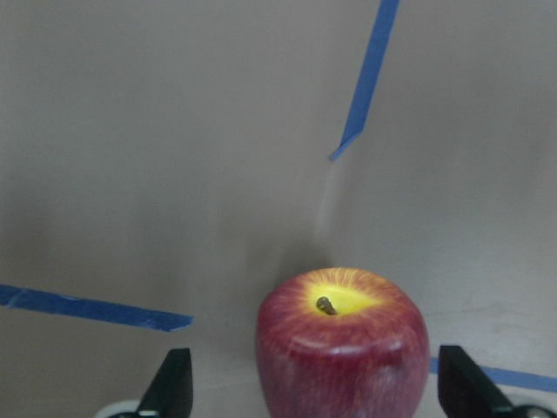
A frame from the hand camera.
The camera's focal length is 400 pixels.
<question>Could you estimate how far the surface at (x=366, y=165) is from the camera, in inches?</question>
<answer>8.3 in, roughly.</answer>
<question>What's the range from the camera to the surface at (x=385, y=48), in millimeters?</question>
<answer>Estimated at 204 mm.</answer>
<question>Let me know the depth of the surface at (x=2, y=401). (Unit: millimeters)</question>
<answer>It's roughly 193 mm from the lens.</answer>
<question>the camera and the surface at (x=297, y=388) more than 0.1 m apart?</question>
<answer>yes</answer>
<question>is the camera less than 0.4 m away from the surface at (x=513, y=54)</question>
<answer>yes</answer>
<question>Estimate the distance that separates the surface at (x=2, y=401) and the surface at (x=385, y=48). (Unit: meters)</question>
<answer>They're about 0.256 m apart.</answer>
